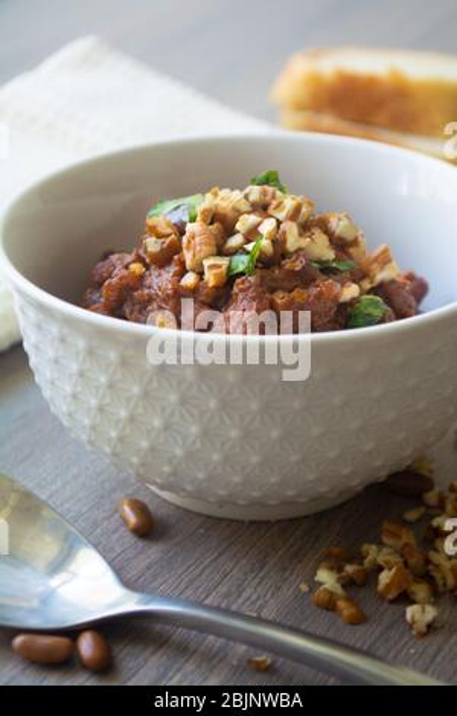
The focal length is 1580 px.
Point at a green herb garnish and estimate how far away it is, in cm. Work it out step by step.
Position in the image: (178, 207)
Opposite edges: (148, 214), (201, 201)
Span in the image = sqrt((201 - 148)^2 + (214 - 201)^2) = 55 px
Actual span ≈ 1.6 cm
Depth = focal length * actual span / span in the image = 1580 * 1.6 / 55 = 46.0 cm
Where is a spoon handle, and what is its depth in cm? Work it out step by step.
Position in the image: (279, 640)
Opposite edges: (136, 600), (437, 683)
Span in the image = sqrt((437 - 136)^2 + (683 - 600)^2) = 312 px
Actual span ≈ 7.5 cm
Depth = focal length * actual span / span in the image = 1580 * 7.5 / 312 = 38.0 cm
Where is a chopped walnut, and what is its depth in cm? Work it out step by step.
Position in the image: (198, 246)
Opposite edges: (194, 270), (201, 223)
Span in the image = sqrt((201 - 194)^2 + (270 - 223)^2) = 48 px
Actual span ≈ 1.3 cm
Depth = focal length * actual span / span in the image = 1580 * 1.3 / 48 = 42.8 cm
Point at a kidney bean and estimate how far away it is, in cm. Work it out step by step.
Position in the image: (43, 648)
Opposite edges: (12, 645), (72, 651)
Span in the image = sqrt((72 - 12)^2 + (651 - 645)^2) = 60 px
Actual span ≈ 1.5 cm
Depth = focal length * actual span / span in the image = 1580 * 1.5 / 60 = 39.5 cm
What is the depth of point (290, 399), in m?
0.391
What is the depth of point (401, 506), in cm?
44.6
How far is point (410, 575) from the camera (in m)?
0.414
